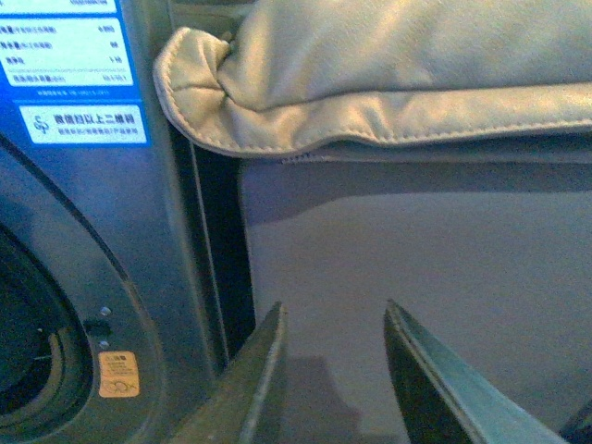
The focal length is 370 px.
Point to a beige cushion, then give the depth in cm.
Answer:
(389,75), 18.3 cm

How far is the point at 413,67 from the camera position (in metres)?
0.182

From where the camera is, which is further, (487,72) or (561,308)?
(561,308)

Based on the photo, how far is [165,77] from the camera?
0.160 m

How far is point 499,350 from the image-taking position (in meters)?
0.305

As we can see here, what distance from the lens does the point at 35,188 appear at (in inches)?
8.55

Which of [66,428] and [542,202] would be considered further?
[66,428]

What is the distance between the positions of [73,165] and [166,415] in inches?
9.68

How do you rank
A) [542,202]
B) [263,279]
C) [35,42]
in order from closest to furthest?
1. [35,42]
2. [542,202]
3. [263,279]

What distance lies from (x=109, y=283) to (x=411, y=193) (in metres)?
0.215

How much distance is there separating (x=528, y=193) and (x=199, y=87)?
0.206 m

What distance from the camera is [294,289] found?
0.919 feet

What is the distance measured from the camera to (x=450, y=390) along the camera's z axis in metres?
0.067

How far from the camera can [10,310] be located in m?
0.293

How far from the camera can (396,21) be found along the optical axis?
0.586 feet

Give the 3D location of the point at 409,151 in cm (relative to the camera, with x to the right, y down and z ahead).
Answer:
(6.6, -4.4, 21.4)

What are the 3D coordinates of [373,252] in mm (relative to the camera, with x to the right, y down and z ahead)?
(54, 18, 257)

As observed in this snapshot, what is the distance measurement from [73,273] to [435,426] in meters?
0.261
